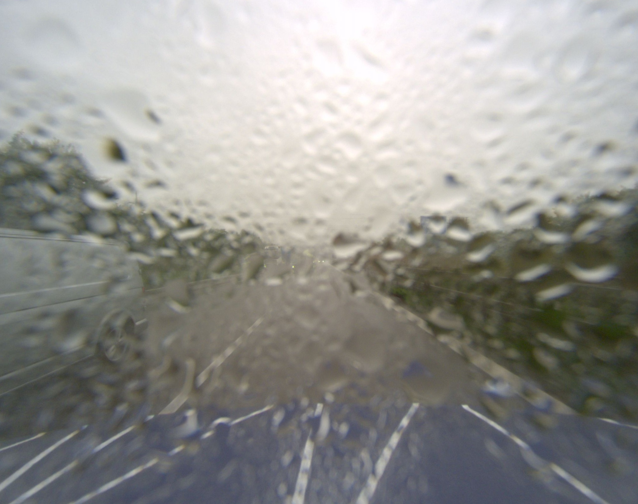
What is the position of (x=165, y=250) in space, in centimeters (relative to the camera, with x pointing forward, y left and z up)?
(3587, 1944, 9)

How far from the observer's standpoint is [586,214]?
3036 centimetres

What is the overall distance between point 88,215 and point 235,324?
81.4 ft

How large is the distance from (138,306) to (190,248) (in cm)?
4091

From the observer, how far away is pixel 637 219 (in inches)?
981

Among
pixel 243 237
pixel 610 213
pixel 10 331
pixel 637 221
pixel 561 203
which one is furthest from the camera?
pixel 243 237

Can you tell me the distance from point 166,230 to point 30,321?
37.0 metres

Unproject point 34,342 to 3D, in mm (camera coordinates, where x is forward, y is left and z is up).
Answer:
(2948, 2983, -953)

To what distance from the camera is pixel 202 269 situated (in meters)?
39.8

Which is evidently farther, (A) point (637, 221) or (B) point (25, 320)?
(A) point (637, 221)

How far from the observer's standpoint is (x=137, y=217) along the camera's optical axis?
30737 millimetres

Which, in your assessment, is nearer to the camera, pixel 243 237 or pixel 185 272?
pixel 185 272

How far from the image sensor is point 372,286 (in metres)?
15.6

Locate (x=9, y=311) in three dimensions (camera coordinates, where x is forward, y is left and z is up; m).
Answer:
(2.79, 3.05, -0.59)

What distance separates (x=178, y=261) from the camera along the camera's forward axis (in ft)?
115

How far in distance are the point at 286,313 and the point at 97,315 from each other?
204 inches

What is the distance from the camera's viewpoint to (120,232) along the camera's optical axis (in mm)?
28780

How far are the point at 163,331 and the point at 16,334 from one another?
3133 mm

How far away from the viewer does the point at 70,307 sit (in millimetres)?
3492

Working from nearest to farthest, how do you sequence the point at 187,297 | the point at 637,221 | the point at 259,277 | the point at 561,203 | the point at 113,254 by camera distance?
the point at 113,254 < the point at 187,297 < the point at 259,277 < the point at 637,221 < the point at 561,203

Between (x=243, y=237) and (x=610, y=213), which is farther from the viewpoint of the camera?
(x=243, y=237)

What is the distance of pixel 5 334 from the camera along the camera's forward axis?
8.93ft

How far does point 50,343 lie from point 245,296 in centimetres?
946
